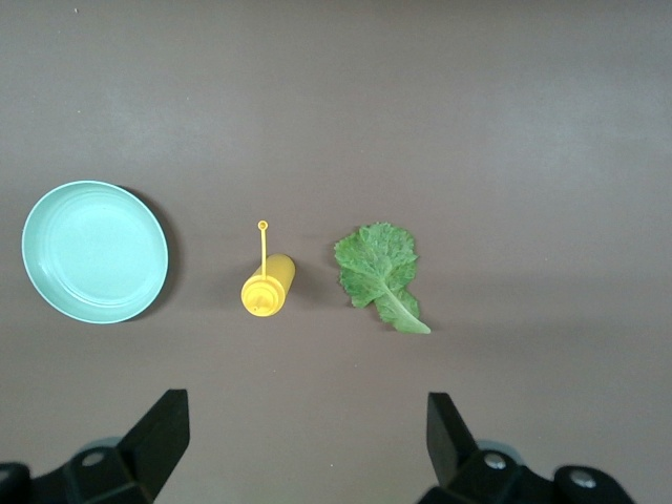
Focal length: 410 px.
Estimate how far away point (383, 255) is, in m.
0.560
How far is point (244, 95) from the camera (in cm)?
54.0
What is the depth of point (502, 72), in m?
0.535
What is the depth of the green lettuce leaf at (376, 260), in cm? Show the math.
Real size ≈ 13.9 cm
Opposite edges: (371, 224), (386, 322)
Apparent size = √((386 - 371)² + (322 - 224)²) = 99 px
Depth = focal length · real size / apparent size = 410 · 13.9 / 99 = 57.6 cm
